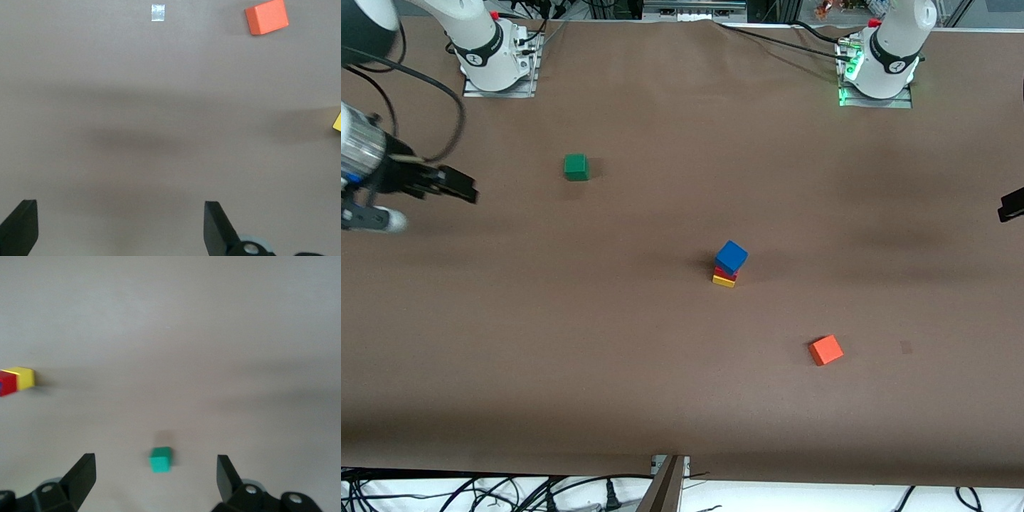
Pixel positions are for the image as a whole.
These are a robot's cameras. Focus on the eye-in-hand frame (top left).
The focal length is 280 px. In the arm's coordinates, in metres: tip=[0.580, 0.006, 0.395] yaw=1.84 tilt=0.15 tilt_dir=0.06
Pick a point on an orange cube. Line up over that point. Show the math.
Orange cube: at (266, 16)
Spot straight below the gripper: (140, 84)
Error right in the picture ≈ 0.217 m
Error up in the picture ≈ 0.123 m
Picture right, in the arm's axes = (cos(yaw), sin(yaw)) = (cos(1.84), sin(1.84)) = (-0.266, 0.964)
Picture up, in the arm's axes = (-sin(yaw), cos(yaw)) = (-0.964, -0.266)
Move = error right * picture right + error up * picture up = 0.217 * (-0.266, 0.964) + 0.123 * (-0.964, -0.266) = (-0.176, 0.176) m
Goal = tip + move = (0.580, 0.006) + (-0.176, 0.176) = (0.404, 0.182) m
Distance to move = sqrt((-0.176)^2 + 0.176^2) = 0.249 m
Lined up before the move (within 0.02 m)? 0.249 >= 0.02, so no
